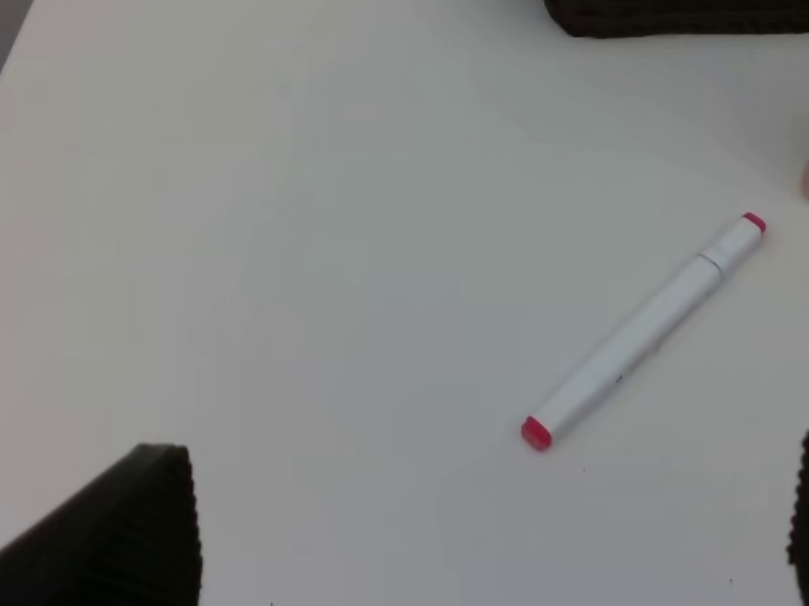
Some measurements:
Camera-to-marker at (644, 330) range (centimeters)? Roughly is fine. Say it as you would aloud.
Answer: thirty-eight centimetres
What's the lateral misalignment of the marker at (644, 330) relative to the jaws (centimeters)? Roughly is fine. Say it as you would aloud.
Answer: right: seven centimetres
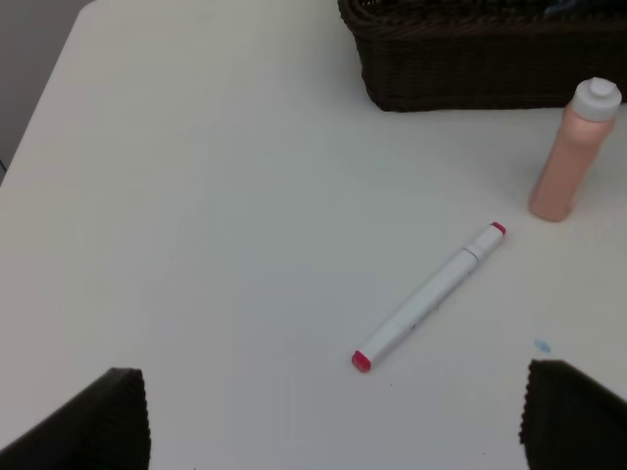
Camera-to-bottle at (574, 156) range (centimeters)? Roughly is fine. Say it as you would aloud.
Answer: forty-two centimetres
What's the lateral misalignment of the bottle at (574, 156) relative to the jaws (centimeters)? Roughly is fine. Say it as you would aloud.
Answer: right: eighteen centimetres
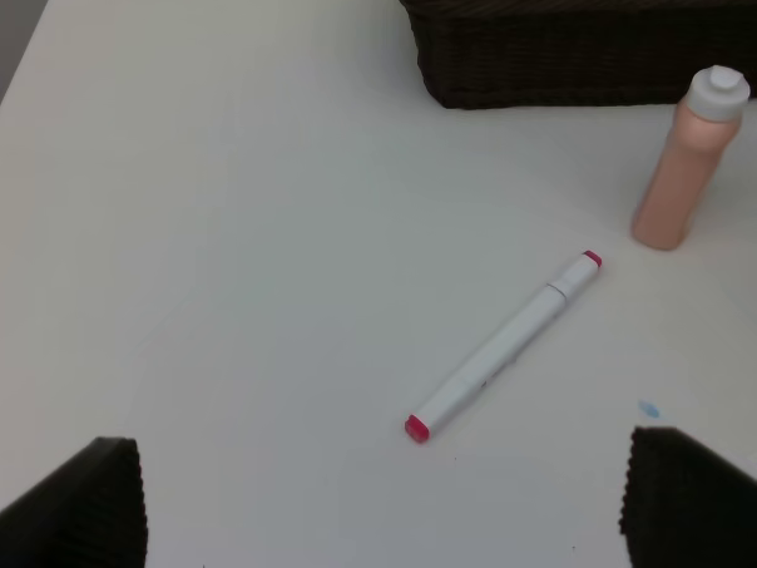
Camera-to-white red-ended marker at (504, 346) range (centimeters)? Roughly is fine. Say it as you would aloud.
Answer: thirty-eight centimetres
What's the lateral misalignment of the white red-ended marker at (504, 346) relative to the jaws (centimeters)? Roughly is fine. Say it as you would aloud.
Answer: right: seven centimetres
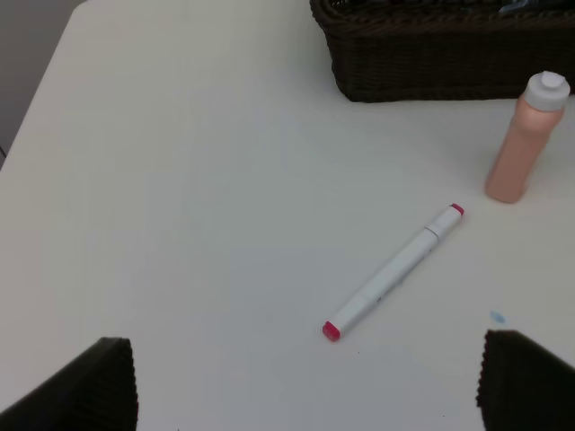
Camera-to-marker at (393, 272) range (centimeters)? Roughly is fine. Say it as you would aloud.
Answer: thirty-eight centimetres
What's the lateral misalignment of the marker at (393, 272) relative to the jaws (centimeters)? Roughly is fine. Say it as you would aloud.
Answer: right: seven centimetres
